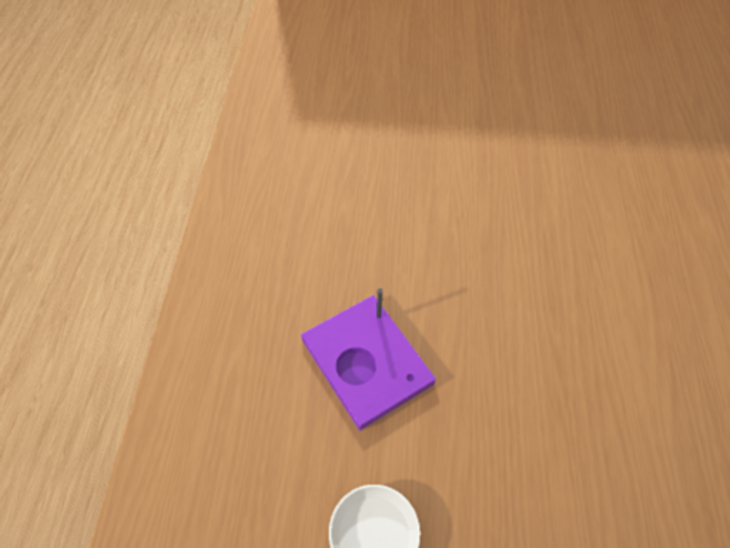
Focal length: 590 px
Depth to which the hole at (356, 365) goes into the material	1 centimeter
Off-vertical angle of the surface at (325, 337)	90°
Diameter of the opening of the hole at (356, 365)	3 centimeters
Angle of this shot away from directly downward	33°
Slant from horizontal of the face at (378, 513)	0°
